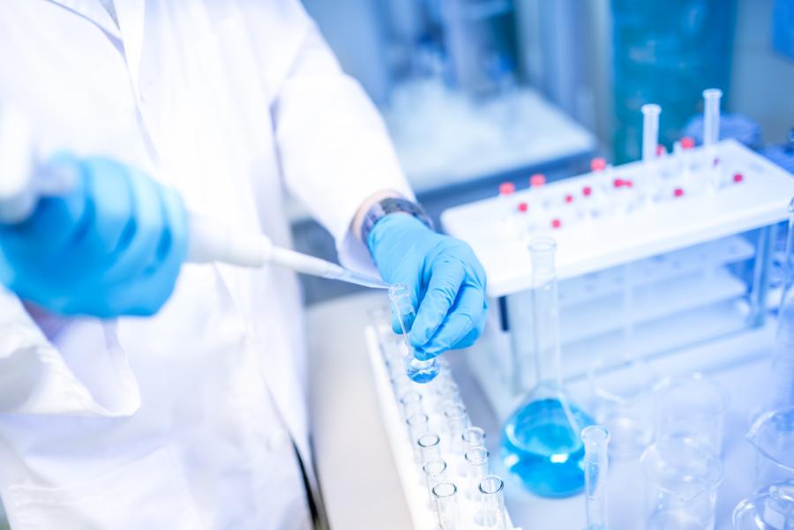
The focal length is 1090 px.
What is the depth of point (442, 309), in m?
0.904
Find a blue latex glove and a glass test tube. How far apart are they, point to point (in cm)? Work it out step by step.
Blue latex glove: pixel (432, 282), depth ≈ 92.7 cm
Glass test tube: pixel (649, 148), depth ≈ 108.0 cm
Offset across the image ≈ 25.6 cm
Depth offset = 108.0 - 92.7 = 15.3 cm
Total distance = sqrt(offset across the image^2 + depth offset^2) = sqrt(25.6^2 + 15.3^2) = 29.8 cm
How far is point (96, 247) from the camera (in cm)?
74.1
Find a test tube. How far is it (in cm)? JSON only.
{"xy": [405, 326], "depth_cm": 91.4}
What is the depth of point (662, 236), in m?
0.997
